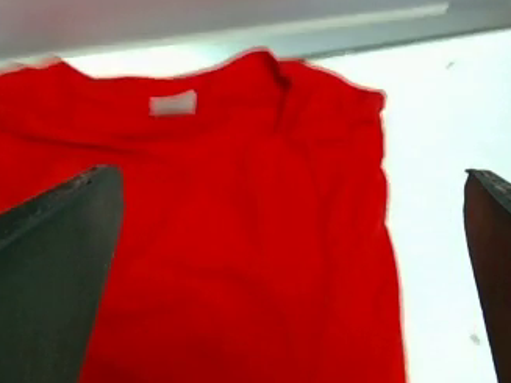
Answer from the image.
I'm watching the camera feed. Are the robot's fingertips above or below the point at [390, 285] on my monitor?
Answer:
above
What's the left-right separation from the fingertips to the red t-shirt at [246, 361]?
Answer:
34 mm left
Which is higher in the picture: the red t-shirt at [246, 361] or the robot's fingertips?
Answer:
the robot's fingertips
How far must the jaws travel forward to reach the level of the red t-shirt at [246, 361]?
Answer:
34 mm
